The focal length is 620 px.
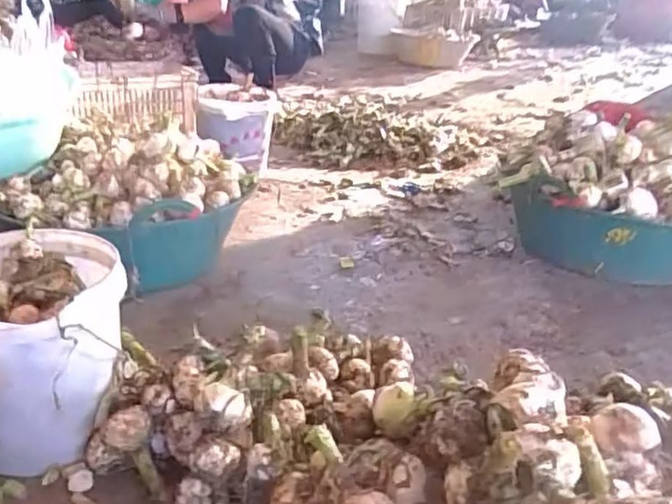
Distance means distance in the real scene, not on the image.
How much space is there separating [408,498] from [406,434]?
9.5 cm

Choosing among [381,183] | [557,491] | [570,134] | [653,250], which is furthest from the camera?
[381,183]

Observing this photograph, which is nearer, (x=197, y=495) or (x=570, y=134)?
(x=197, y=495)

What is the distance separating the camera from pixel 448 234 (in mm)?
1528

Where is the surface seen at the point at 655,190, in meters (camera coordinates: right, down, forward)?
(0.601, -0.115, 1.273)

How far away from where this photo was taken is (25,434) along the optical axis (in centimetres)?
72.5

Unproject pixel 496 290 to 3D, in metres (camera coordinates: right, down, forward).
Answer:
(0.316, 0.078, 1.285)

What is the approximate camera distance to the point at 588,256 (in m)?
1.34

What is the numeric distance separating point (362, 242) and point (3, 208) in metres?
0.77

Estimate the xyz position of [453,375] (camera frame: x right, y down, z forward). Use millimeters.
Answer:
(126, 135, 693)

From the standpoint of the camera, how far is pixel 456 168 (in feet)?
6.75

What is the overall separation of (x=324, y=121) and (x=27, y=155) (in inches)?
52.28

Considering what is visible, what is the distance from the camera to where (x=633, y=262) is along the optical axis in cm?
132.7

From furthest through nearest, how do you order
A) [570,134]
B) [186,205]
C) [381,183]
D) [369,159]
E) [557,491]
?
[369,159] → [381,183] → [570,134] → [186,205] → [557,491]

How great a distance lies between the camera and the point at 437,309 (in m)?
1.19

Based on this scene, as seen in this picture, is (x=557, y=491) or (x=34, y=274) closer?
(x=557, y=491)

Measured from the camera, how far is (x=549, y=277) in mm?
1341

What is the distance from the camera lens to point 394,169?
1.99m

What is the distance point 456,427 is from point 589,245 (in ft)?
2.82

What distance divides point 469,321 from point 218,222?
1.608ft

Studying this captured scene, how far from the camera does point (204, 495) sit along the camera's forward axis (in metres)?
0.65

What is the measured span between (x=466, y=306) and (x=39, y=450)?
2.607ft
